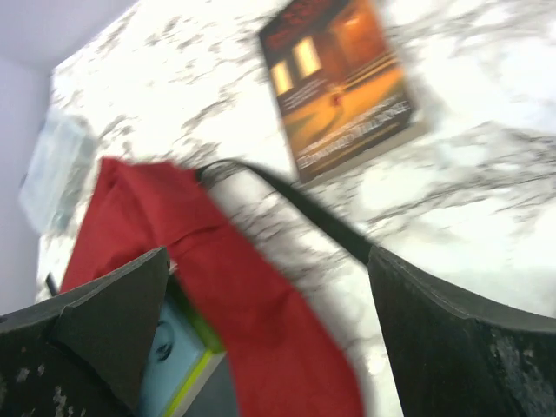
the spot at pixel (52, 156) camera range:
60.5 centimetres
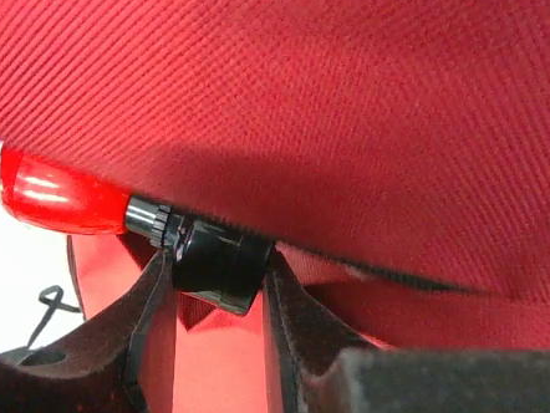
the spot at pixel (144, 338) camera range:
8.4 centimetres
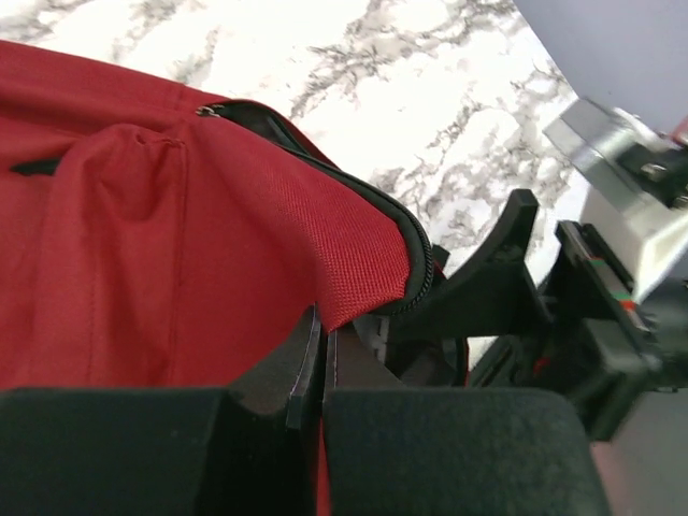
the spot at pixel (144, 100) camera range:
30.2 centimetres
